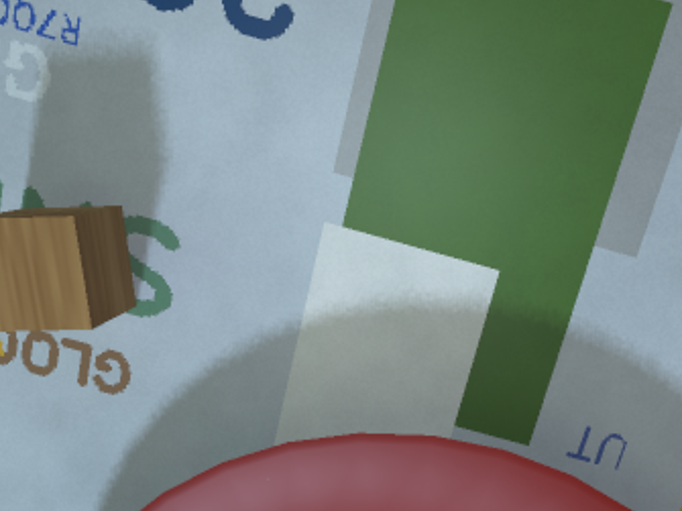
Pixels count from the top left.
Q1. Range to the block at (49, 267)?
A1. From the lens, the block at (49, 267) is about 7.9 inches away.

Q2. Range to the point at (169, 320)?
A2. From the lens, the point at (169, 320) is about 8.9 inches away.

Q3. Range to the point at (455, 377)?
A3. From the lens, the point at (455, 377) is about 8.4 inches away.

Q4. Range to the point at (550, 385)?
A4. From the lens, the point at (550, 385) is about 8.2 inches away.

Q5. Range to the point at (432, 306)?
A5. From the lens, the point at (432, 306) is about 8.3 inches away.

Q6. Range to the point at (62, 310)?
A6. From the lens, the point at (62, 310) is about 8.0 inches away.

Q7. Need depth of the point at (383, 363) from the camera.
A7. The point at (383, 363) is at a depth of 8.5 inches.

Q8. From this vantage point, how far off is the point at (47, 326)?
A8. The z-distance from the camera to the point at (47, 326) is 8.0 inches.

